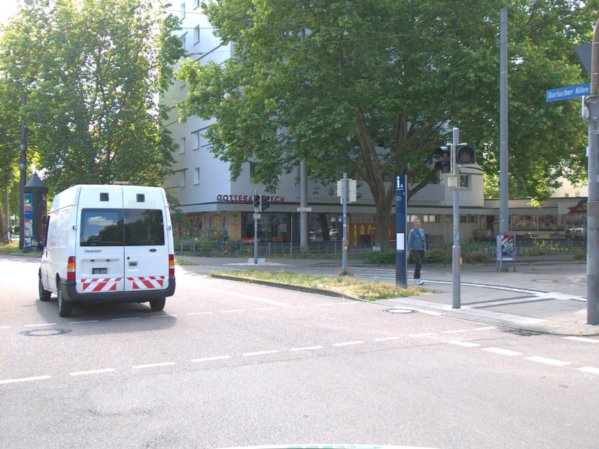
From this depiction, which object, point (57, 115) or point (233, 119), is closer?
point (233, 119)

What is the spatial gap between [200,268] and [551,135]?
53.6 ft

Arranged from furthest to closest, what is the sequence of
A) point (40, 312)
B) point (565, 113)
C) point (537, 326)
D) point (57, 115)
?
point (57, 115), point (565, 113), point (40, 312), point (537, 326)

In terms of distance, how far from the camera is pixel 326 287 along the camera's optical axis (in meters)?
15.7

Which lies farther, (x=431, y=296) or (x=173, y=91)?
(x=173, y=91)

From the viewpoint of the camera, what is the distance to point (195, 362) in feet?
24.6

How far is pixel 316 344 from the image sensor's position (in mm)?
8680

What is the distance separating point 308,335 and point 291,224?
36.9 metres

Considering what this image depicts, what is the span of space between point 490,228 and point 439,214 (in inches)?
249

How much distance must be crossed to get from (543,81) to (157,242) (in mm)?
19883

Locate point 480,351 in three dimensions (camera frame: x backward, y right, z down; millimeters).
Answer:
(-7935, 2376, 1594)

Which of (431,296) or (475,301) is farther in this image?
(431,296)

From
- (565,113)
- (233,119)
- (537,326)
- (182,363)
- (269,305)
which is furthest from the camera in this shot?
(233,119)

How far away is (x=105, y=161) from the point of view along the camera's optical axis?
4678 cm

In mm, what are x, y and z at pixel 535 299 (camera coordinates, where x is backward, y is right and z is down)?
(-13421, 5253, 1595)

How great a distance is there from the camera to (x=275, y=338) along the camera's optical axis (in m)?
9.19

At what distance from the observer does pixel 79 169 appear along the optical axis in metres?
46.0

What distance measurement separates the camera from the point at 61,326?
10369 millimetres

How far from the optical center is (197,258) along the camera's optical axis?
108 feet

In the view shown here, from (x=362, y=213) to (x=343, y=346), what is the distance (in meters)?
42.0

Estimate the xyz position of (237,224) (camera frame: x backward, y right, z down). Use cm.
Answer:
(-4396, -448, 0)

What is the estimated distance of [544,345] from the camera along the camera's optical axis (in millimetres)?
8498

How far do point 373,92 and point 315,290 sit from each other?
48.1ft
